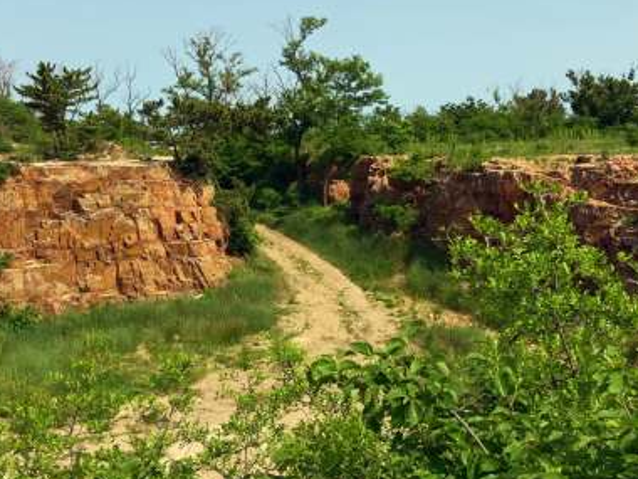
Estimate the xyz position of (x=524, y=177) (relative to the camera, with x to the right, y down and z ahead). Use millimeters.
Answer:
(5686, -1724, 20541)

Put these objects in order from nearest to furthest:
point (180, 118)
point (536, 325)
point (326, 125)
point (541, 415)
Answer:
1. point (541, 415)
2. point (536, 325)
3. point (180, 118)
4. point (326, 125)

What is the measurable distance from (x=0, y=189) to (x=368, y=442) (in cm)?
1845

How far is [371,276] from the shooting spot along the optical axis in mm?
23505

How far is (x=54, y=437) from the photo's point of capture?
590 cm

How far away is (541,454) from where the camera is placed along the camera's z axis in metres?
3.19

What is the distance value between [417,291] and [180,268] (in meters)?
6.92

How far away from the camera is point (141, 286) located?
69.1ft

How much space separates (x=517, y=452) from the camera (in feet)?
10.2

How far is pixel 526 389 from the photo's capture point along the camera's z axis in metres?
4.06

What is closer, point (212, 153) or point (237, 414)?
point (237, 414)

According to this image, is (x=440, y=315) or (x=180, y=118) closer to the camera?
(x=440, y=315)

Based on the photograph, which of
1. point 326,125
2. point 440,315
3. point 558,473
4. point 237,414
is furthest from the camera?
point 326,125

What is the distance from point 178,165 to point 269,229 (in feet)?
20.7

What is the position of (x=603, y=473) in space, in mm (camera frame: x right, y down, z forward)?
(1156, 946, 3070)

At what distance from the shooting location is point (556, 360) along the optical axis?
4576 millimetres

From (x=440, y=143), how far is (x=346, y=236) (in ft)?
18.8

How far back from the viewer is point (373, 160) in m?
27.3

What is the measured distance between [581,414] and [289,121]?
28064 mm

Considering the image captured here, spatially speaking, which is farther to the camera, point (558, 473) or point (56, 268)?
point (56, 268)

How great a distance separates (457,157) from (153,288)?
10.8 m

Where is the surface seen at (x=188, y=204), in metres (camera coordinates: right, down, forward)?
(-3.91, -1.07, 22.39)

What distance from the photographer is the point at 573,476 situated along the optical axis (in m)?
3.13
